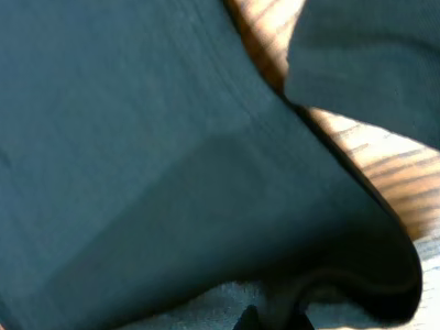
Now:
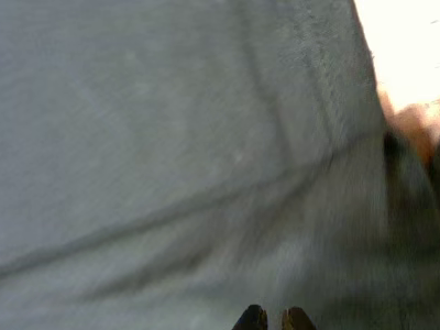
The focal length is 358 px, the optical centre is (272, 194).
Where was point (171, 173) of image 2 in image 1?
[164, 128]
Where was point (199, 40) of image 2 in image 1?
[153, 32]
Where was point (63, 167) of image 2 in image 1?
[108, 147]
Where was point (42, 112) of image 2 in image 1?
[87, 114]
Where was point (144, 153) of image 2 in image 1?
[147, 120]
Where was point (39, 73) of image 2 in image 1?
[78, 88]
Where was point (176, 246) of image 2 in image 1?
[182, 179]
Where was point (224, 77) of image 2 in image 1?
[173, 51]
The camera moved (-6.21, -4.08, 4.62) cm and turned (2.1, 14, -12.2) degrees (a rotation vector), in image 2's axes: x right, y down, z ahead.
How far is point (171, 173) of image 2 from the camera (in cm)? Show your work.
In image 1: (164, 128)
Lens distortion: small
Corrected for the turn = (164, 128) rotated by (-2.1, -14, 12.2) degrees = (78, 102)
Shift in x = 78 - 171 = -93 px
Pixels from centre = 78 - 272 = -194 px
Depth = (focal length * move right - pixels from centre * move ahead) / shift = (358 * (-6.21) - (-194) * 4.62) / (-93) = (-2223.18 - (-896.28)) / (-93) = -1326.9 / (-93) = 14.3 cm
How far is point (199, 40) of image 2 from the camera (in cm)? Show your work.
In image 1: (153, 32)
Lens distortion: small
Corrected for the turn = (153, 32) rotated by (-2.1, -14, 12.2) degrees = (90, -2)
Shift in x = 90 - 199 = -109 px
Pixels from centre = 90 - 272 = -182 px
Depth = (focal length * move right - pixels from centre * move ahead) / shift = (358 * (-6.21) - (-182) * 4.62) / (-109) = (-2223.18 - (-840.84)) / (-109) = -1382.34 / (-109) = 12.7 cm
